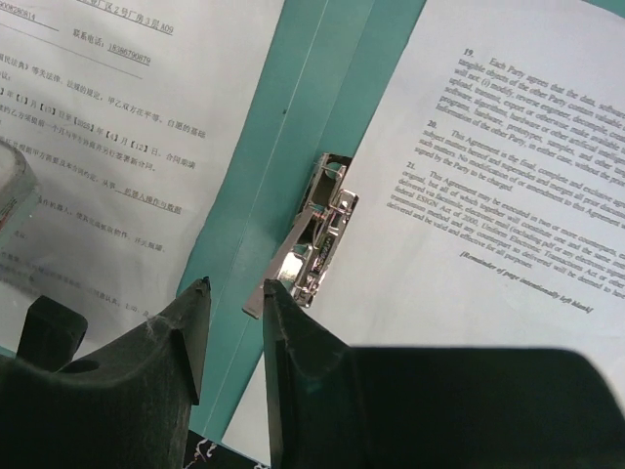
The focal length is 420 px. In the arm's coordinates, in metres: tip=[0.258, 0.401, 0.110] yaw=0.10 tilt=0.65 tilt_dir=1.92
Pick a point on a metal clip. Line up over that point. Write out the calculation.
Metal clip: pixel (299, 264)
Where the gripper would land: (268, 232)
Error right in the picture ≈ 0.018 m
Error up in the picture ≈ -0.015 m
Picture right, in the arm's axes = (cos(yaw), sin(yaw)) = (cos(0.10), sin(0.10)) = (0.995, 0.100)
Picture up, in the arm's axes = (-sin(yaw), cos(yaw)) = (-0.100, 0.995)
Move = error right × picture right + error up × picture up = 0.018 × (0.995, 0.100) + (-0.015) × (-0.100, 0.995) = (0.019, -0.013) m
Target = tip + move = (0.258, 0.401) + (0.019, -0.013) = (0.277, 0.388) m
Length of the move = √(0.019² + (-0.013)²) = 0.023 m
Lined up already (within 0.02 m)? 0.023 ≥ 0.02, so no
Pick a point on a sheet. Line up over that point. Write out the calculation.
Sheet: pixel (109, 83)
Where the gripper would land: (268, 232)
Error right in the picture ≈ -0.085 m
Error up in the picture ≈ 0.079 m
Picture right, in the arm's axes = (cos(yaw), sin(yaw)) = (cos(0.10), sin(0.10)) = (0.995, 0.100)
Picture up, in the arm's axes = (-sin(yaw), cos(yaw)) = (-0.100, 0.995)
Move = error right × picture right + error up × picture up = -0.085 × (0.995, 0.100) + 0.079 × (-0.100, 0.995) = (-0.092, 0.070) m
Target = tip + move = (0.258, 0.401) + (-0.092, 0.070) = (0.166, 0.471) m
Length of the move = √((-0.092)² + 0.070²) = 0.116 m
Lined up already (within 0.02 m)? 0.116 ≥ 0.02, so no
